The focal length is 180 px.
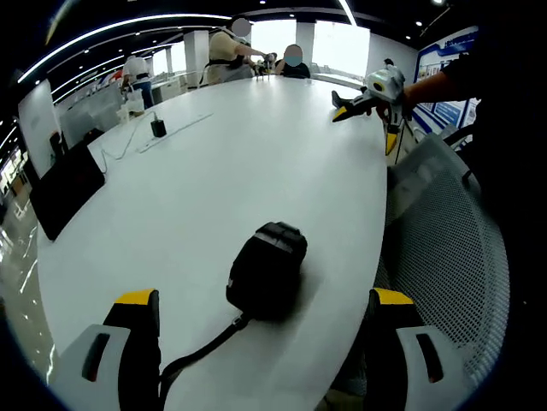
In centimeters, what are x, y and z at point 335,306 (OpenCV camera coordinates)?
(7.7, 11.6, 17.9)

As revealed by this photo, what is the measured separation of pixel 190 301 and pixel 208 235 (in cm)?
9.7

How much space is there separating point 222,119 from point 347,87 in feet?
5.174

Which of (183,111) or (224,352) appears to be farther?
(183,111)

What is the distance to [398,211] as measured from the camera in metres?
0.279

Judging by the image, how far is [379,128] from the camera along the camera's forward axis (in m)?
0.591

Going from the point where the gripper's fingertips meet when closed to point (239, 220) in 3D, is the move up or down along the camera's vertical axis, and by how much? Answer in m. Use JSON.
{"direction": "up", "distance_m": 0.040}

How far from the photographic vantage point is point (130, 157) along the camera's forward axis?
395 millimetres

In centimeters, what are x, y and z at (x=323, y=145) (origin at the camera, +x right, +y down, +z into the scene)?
(13.7, -15.5, 42.5)

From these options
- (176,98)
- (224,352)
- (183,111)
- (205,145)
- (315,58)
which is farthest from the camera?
(315,58)

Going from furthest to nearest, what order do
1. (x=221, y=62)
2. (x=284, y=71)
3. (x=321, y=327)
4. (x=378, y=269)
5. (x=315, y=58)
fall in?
(x=315, y=58) > (x=284, y=71) > (x=221, y=62) > (x=378, y=269) > (x=321, y=327)

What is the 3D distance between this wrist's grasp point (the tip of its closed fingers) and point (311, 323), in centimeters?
9.6

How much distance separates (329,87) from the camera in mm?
1199

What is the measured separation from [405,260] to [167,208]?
37.8 cm

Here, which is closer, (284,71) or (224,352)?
(224,352)

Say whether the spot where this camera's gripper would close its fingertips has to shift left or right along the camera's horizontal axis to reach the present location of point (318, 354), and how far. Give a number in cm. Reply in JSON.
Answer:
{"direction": "right", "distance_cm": 4.9}

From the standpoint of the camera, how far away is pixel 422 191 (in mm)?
243

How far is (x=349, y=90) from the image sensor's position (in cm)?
128.7

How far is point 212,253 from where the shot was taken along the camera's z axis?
222 mm

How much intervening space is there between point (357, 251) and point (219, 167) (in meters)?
0.293

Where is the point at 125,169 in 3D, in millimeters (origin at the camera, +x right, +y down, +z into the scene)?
(-380, -101, 357)

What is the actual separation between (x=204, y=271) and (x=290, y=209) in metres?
0.154

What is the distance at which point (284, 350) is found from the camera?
14.5 cm

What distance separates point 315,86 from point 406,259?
1393mm

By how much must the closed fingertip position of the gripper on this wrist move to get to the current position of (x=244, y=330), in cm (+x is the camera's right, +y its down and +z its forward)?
(-3.0, 7.3, 4.4)

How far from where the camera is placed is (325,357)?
13.8 cm

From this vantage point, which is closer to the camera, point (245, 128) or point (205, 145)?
point (205, 145)
